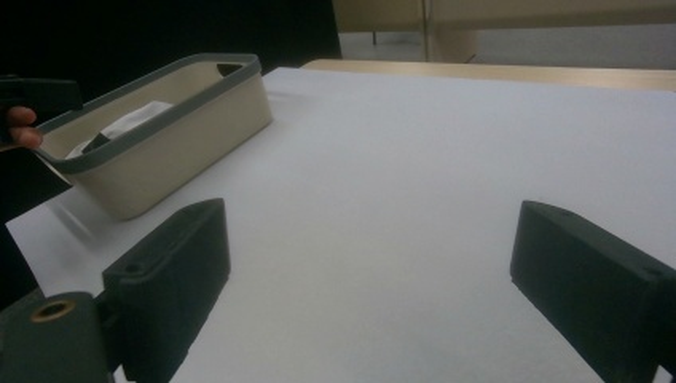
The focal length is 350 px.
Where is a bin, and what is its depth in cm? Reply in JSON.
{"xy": [133, 171], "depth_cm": 36.3}
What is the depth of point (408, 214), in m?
0.295
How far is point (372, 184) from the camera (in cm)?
33.9
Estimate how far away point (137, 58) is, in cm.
107.0
